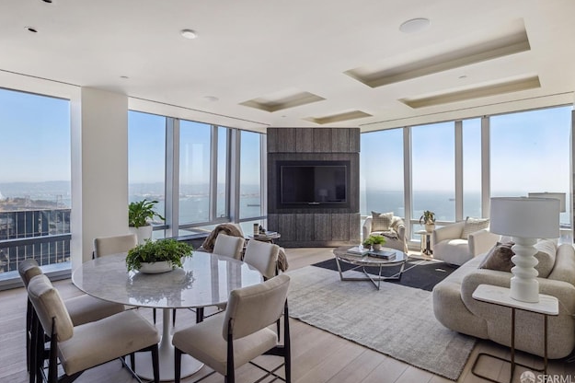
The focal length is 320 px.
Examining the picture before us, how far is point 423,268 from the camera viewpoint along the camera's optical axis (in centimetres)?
527

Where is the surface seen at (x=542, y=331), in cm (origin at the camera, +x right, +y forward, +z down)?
(193, 238, 106)

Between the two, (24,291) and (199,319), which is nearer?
(199,319)

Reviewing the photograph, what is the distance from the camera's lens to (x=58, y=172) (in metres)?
4.72

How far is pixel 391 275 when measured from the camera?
15.8 feet

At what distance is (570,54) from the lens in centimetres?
326

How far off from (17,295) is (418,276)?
5.40m

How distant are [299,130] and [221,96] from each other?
271 centimetres

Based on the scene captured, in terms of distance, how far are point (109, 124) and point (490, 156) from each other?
260 inches

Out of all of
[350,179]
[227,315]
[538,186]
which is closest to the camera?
[227,315]

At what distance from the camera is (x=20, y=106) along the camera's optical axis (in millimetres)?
4408

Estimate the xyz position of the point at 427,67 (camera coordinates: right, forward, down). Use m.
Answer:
(1.77, 3.98, -1.56)

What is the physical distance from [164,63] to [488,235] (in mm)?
5336

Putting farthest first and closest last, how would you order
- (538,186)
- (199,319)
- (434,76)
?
(538,186) → (434,76) → (199,319)

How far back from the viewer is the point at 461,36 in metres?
3.13

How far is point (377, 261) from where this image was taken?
13.3ft

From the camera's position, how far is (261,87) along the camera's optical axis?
438 cm

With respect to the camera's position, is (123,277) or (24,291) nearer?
(123,277)

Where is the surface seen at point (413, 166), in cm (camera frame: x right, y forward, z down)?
(282, 705, -57)

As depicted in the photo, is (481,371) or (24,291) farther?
(24,291)

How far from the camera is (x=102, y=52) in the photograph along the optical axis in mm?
3200

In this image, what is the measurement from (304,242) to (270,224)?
886mm

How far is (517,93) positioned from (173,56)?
4.75 m
